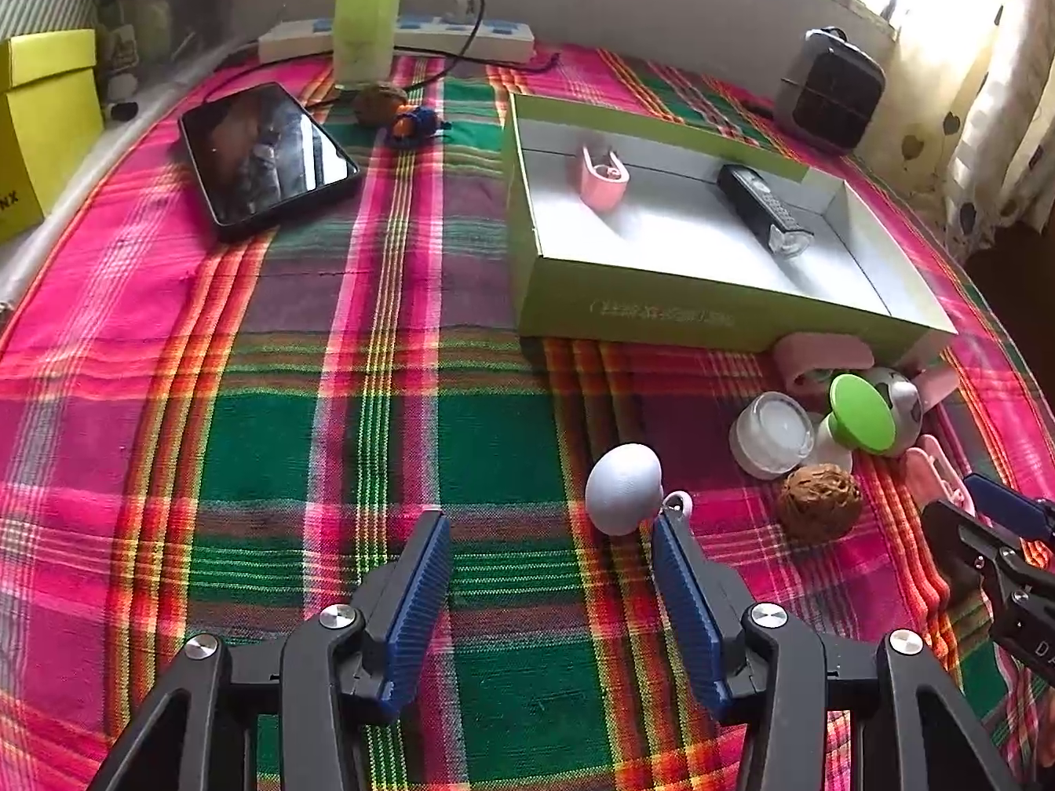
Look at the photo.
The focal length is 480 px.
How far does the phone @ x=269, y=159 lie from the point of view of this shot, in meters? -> About 0.190 m.
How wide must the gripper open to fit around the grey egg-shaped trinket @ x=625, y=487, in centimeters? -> I'd say 2.1 cm.
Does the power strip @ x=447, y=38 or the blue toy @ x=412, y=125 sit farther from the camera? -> Farther: the power strip
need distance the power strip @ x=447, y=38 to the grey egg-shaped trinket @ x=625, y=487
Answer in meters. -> The distance is about 0.406 m.
